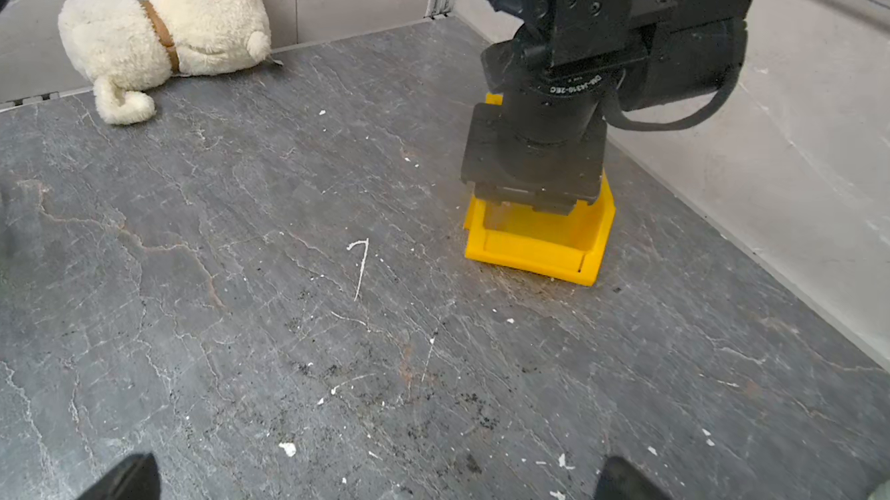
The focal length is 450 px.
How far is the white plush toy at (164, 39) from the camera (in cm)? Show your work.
True size ≈ 22.2 cm
Edge pixels: (75, 68), (263, 7)
Apparent size = √((263 - 75)² + (68 - 7)²) = 198 px
Distance = focal length × true size / apparent size = 450 × 22.2 / 198 = 50.5 cm
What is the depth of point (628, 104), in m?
0.25
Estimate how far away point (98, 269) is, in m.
0.40
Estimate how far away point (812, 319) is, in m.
0.45
